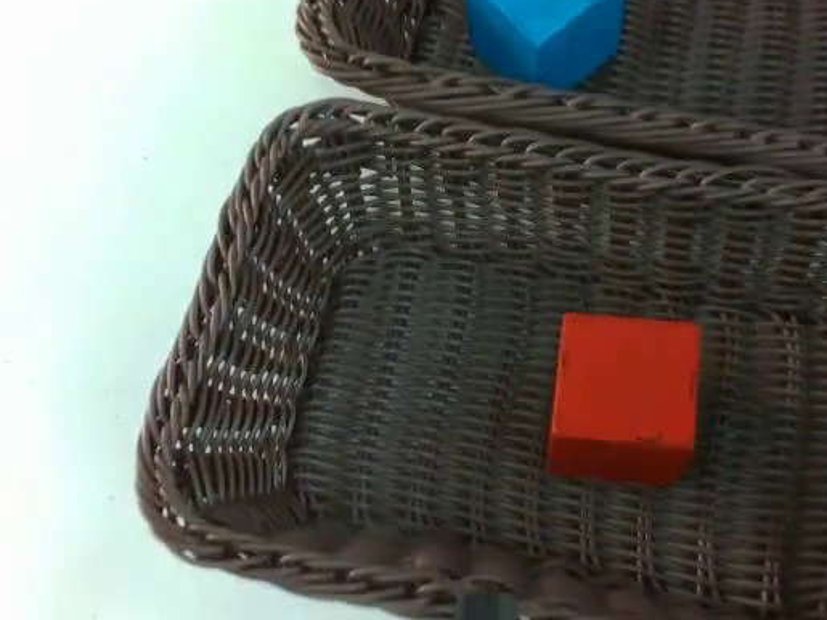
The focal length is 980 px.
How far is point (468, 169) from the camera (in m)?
0.390
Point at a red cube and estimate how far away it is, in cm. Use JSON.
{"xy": [623, 399], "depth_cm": 34.1}
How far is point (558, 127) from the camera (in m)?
0.379
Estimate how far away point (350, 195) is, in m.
0.408
